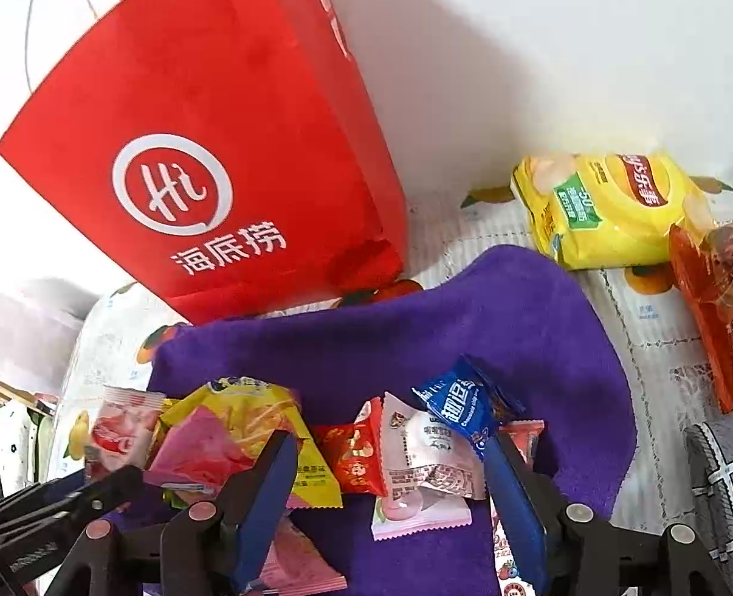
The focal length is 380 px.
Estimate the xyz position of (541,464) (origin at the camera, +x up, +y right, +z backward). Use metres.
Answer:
(-0.088, 0.094, -0.171)

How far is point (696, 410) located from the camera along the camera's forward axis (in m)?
0.162

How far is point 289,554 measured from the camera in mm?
171

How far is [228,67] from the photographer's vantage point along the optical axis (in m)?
0.145

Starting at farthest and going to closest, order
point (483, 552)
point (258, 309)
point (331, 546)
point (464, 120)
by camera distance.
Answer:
1. point (258, 309)
2. point (464, 120)
3. point (331, 546)
4. point (483, 552)

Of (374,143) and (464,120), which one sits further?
(464,120)

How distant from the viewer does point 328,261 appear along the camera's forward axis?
266 mm

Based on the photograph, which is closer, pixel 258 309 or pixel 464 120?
pixel 464 120

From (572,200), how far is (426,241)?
0.132m

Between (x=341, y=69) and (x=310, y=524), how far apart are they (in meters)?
0.281

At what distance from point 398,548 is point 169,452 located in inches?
5.39

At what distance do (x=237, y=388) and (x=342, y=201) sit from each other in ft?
0.408

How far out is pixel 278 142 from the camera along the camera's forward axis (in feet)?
0.605

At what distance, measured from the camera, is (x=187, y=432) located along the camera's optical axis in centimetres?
16.8

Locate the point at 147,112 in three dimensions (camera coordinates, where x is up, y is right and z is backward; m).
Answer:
(0.102, -0.117, -0.158)

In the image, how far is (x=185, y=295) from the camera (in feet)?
1.013

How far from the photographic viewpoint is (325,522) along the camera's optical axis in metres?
0.201

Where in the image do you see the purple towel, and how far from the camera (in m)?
(505, 317), 0.218 m
